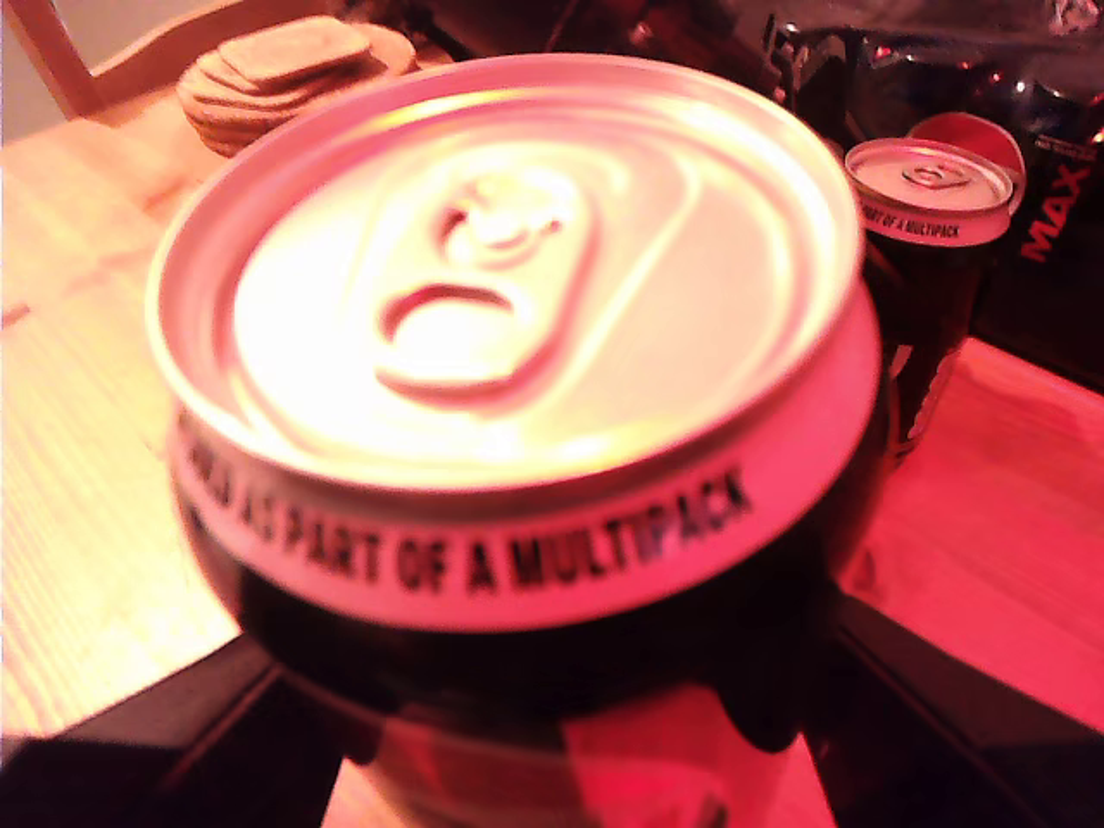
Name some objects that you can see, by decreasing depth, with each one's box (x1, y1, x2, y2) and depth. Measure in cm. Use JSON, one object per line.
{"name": "wooden chair", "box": [3, 0, 333, 117], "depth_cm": 69.8}
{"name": "stack of coasters", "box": [178, 16, 416, 157], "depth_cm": 57.2}

